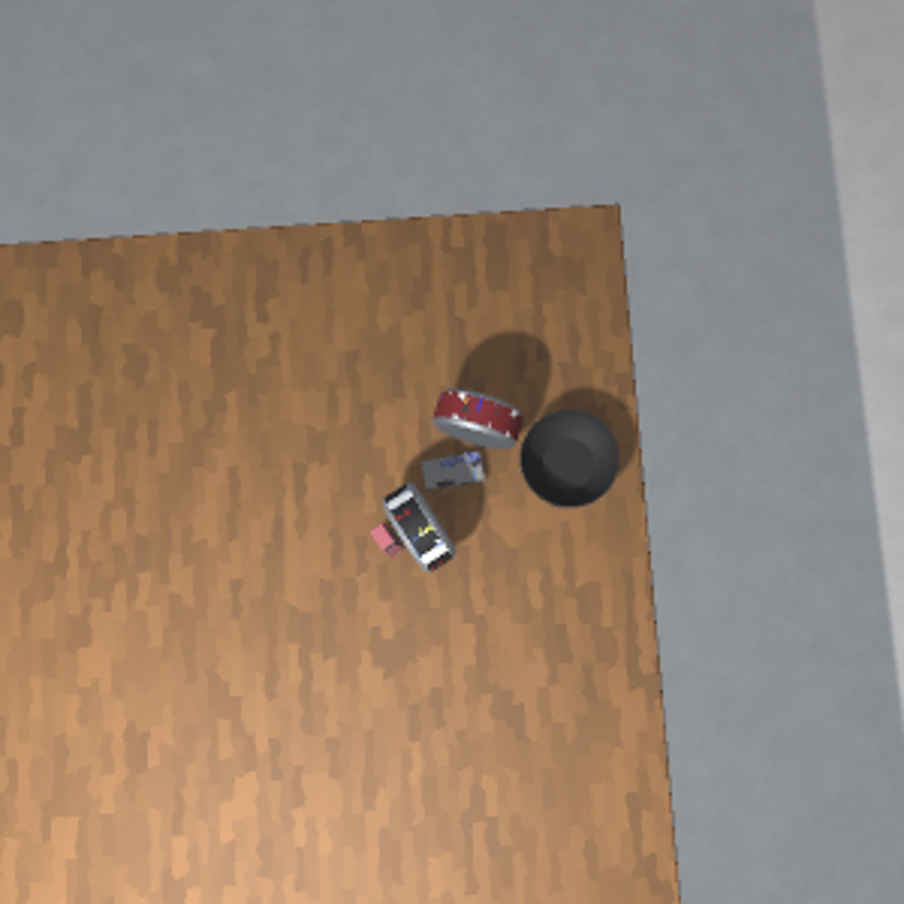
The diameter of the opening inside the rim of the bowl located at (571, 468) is 9.5 centimetres.
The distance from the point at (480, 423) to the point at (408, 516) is 10.9 centimetres.
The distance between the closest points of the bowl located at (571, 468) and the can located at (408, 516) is 9.3 centimetres.
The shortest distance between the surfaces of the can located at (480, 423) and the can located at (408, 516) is 6.1 centimetres.
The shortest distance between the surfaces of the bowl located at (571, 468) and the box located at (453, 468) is 4.1 centimetres.
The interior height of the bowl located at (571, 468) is 3.0 centimetres.
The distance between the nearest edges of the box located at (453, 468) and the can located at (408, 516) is 1.0 centimetres.
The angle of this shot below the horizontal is 78 deg.
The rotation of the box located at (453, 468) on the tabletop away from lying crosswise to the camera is 10 deg.
